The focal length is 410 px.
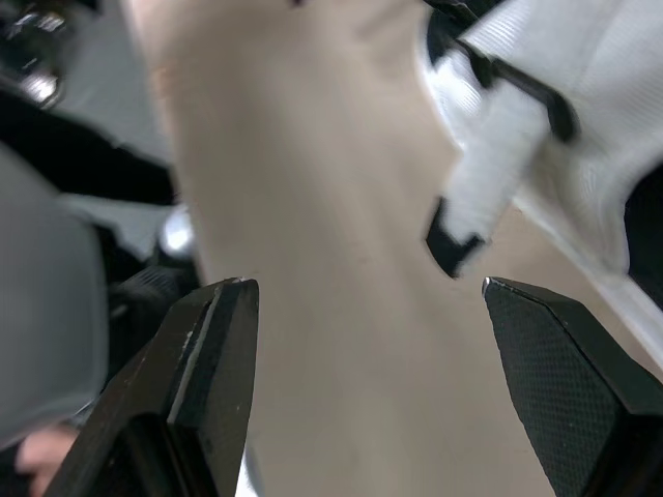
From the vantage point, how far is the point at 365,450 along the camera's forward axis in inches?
5.82

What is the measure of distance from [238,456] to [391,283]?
0.382ft

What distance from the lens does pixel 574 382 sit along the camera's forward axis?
66 mm

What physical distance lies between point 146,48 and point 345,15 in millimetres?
157

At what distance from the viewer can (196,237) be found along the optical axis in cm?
22.6

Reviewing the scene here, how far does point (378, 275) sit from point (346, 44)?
142mm

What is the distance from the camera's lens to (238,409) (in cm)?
7.5

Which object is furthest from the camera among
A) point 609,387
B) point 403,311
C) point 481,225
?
point 403,311

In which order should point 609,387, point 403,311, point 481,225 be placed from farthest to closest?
1. point 403,311
2. point 481,225
3. point 609,387

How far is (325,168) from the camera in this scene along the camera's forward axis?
218 mm

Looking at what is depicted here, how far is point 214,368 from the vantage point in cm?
6.3

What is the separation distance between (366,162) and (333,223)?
0.04m

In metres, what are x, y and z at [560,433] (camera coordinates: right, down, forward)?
(0.041, 0.033, 0.070)

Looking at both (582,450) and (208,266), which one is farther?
(208,266)

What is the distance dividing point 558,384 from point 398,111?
0.17 metres

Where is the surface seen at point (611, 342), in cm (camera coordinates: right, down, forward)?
(4.8, 1.6, 6.7)

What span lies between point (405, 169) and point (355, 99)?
56mm

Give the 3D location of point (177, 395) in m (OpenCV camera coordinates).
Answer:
(-0.022, 0.021, 0.058)

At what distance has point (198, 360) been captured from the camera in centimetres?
6.3

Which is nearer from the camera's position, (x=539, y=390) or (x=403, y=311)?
(x=539, y=390)

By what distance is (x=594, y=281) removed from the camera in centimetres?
13.6

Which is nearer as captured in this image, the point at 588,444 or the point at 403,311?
the point at 588,444

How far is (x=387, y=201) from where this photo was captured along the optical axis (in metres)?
0.20
